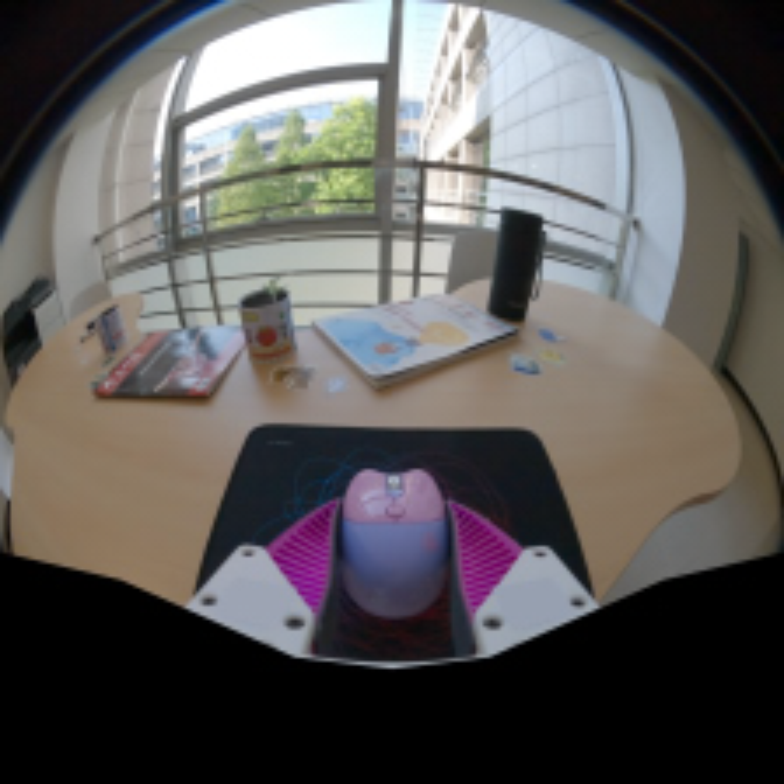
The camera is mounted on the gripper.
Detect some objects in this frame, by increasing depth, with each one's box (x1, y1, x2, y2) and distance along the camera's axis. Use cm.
1. black mouse pad: [196, 424, 592, 662], 25.6 cm
2. green potted plant: [238, 276, 294, 360], 36.8 cm
3. small sticker: [270, 364, 315, 388], 38.0 cm
4. red and gray magazine: [94, 326, 245, 396], 39.2 cm
5. small sticker: [511, 354, 542, 374], 42.8 cm
6. black cylindrical speaker: [486, 206, 546, 322], 45.1 cm
7. gray chair: [444, 228, 497, 294], 115.5 cm

